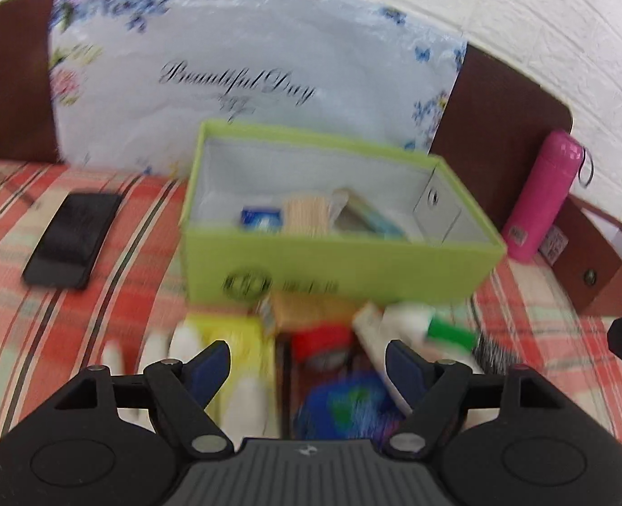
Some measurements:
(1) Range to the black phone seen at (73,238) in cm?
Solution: Approximately 26.5 centimetres.
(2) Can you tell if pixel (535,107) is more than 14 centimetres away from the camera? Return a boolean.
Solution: true
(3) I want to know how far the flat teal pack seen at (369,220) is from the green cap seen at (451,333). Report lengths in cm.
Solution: 14.7 centimetres
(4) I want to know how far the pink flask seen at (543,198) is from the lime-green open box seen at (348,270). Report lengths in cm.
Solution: Best guess: 32.1 centimetres.
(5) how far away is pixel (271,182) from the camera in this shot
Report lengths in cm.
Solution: Roughly 36.1 centimetres.
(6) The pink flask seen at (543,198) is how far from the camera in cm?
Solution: 37.1 centimetres, roughly.
